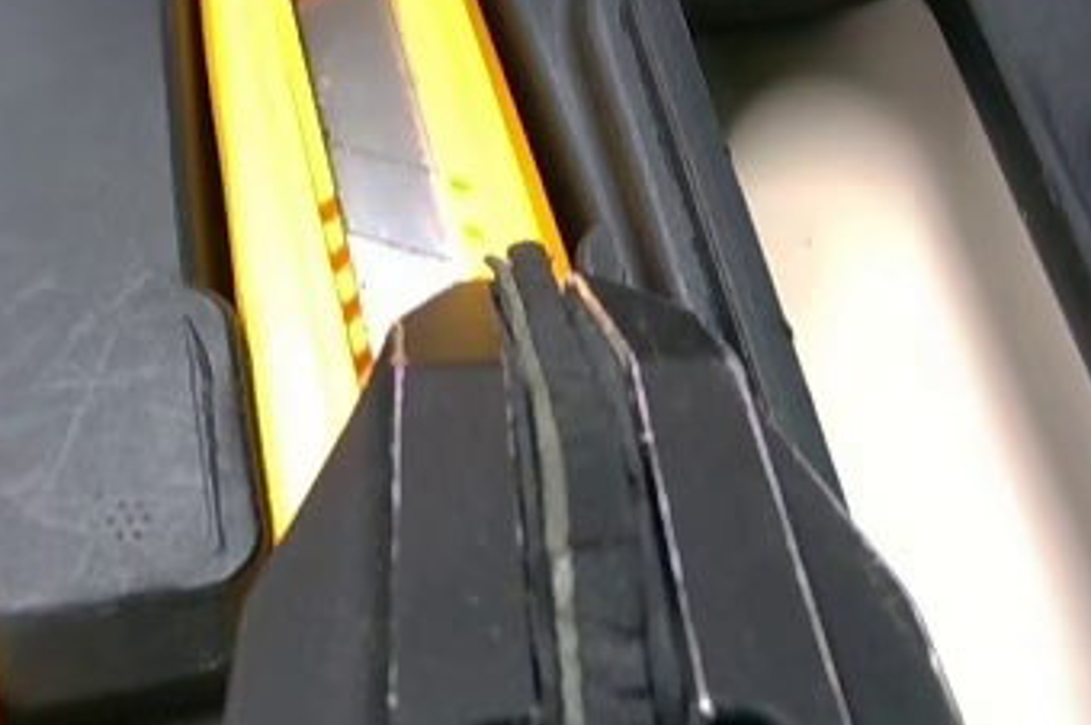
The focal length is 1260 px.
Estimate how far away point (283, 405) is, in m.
0.096
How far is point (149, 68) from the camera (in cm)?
10.9
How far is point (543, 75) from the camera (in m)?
0.111
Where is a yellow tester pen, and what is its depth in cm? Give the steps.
Pixel: (370, 139)
Edges: (226, 179), (521, 131)
Span in pixels = √((521 − 226)² + (179 − 131)²) = 299 px
Actual span ≈ 2.5 cm
Depth = focal length × actual span ÷ span in pixels = 1260 × 2.5 ÷ 299 = 10.5 cm
